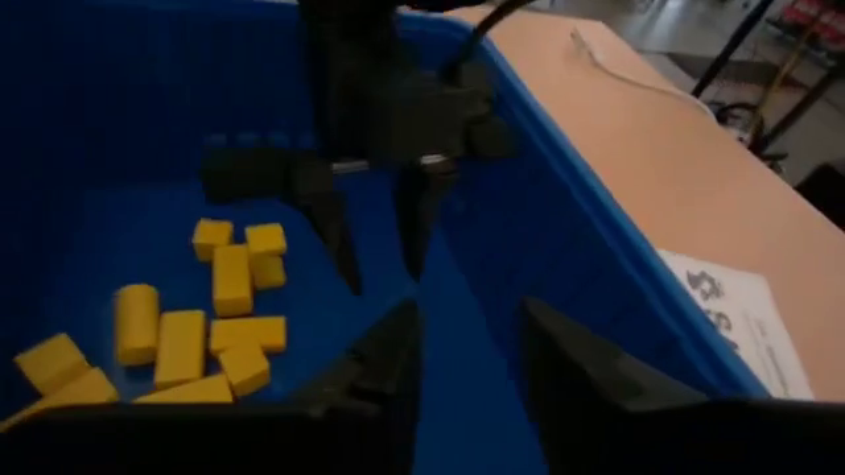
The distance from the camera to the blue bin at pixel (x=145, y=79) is 37.4cm.
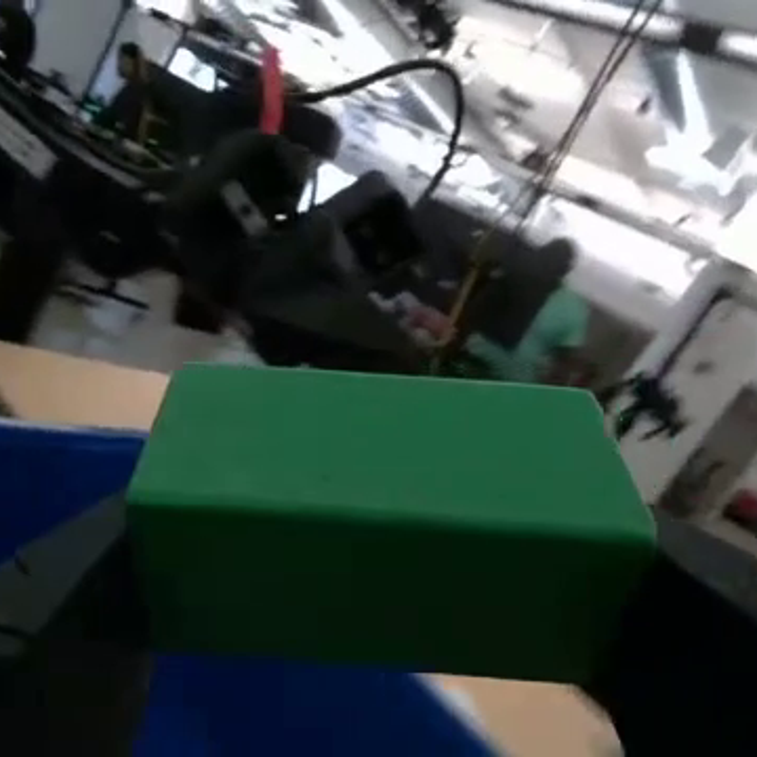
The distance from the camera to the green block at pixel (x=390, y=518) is 8.1cm.
